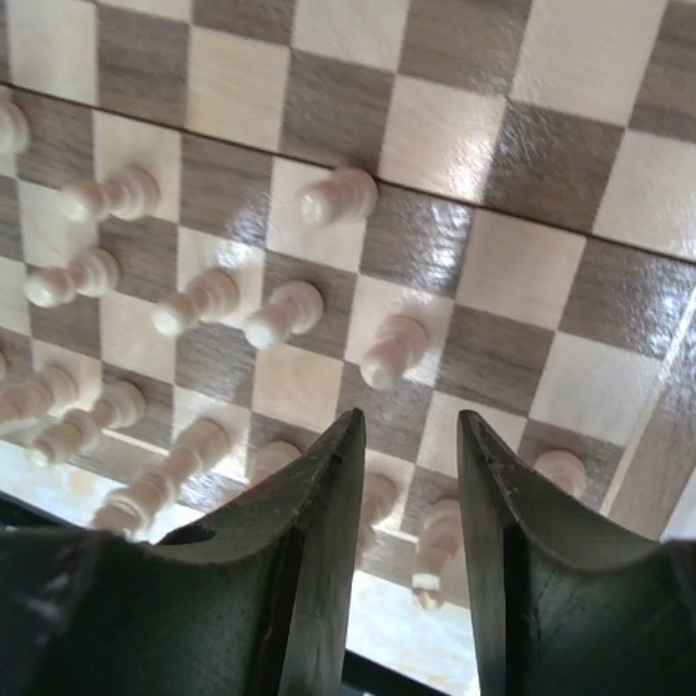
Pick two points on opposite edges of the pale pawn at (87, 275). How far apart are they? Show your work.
Actual span ≈ 2.9 cm
Endpoints: (31, 300), (118, 262)
Apparent span = √((118 − 31)² + (300 − 262)²) = 95 px
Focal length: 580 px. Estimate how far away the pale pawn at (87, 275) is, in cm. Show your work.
Depth = focal length × actual span / apparent span = 580 × 2.9 / 95 = 17.7 cm
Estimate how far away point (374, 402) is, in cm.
19.1
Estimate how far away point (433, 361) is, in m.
0.180
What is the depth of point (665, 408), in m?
0.168
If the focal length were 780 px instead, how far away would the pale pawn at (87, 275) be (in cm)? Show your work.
Depth = focal length × actual span / apparent span = 780 × 2.9 / 95 = 23.8 cm
